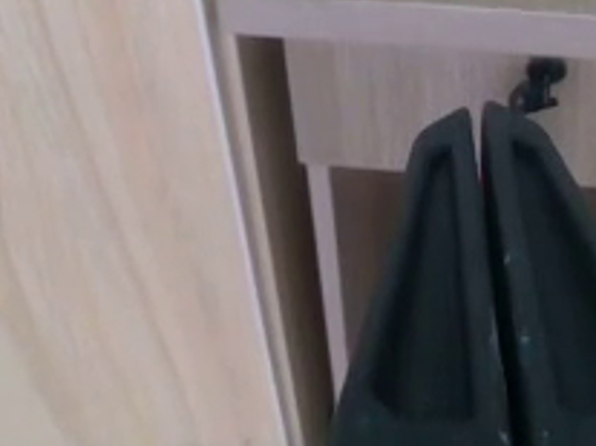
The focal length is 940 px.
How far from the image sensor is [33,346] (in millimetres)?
762

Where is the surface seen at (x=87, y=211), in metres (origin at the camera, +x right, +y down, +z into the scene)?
(-0.134, -0.008, 0.625)

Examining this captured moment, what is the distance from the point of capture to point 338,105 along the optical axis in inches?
21.35

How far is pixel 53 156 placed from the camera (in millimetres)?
587

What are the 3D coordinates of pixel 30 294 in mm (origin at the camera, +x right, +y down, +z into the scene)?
(-192, 51, 708)

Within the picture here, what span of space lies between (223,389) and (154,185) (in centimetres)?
24.7

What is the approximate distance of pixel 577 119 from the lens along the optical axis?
526 millimetres

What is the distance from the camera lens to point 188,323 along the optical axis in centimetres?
71.2

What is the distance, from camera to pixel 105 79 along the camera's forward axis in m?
0.53

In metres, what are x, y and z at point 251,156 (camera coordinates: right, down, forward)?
(-0.026, -0.041, 0.579)

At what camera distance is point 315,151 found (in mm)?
572

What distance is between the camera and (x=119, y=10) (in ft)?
1.61

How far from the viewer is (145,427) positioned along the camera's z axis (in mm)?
850

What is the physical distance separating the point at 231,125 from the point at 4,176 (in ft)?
0.51
